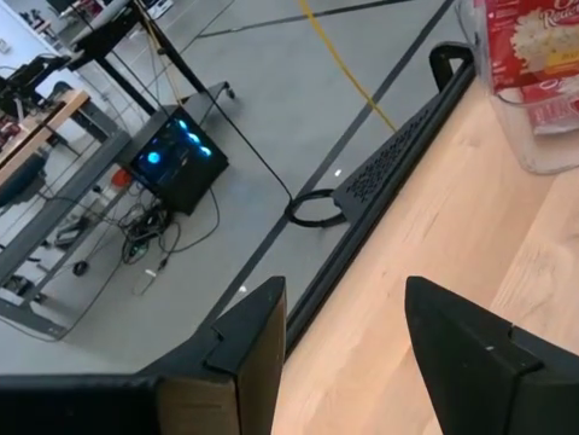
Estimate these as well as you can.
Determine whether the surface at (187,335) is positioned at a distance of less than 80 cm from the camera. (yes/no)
No
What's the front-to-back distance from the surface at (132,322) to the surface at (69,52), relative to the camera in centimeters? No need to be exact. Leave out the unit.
51
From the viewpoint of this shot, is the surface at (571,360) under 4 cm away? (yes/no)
No
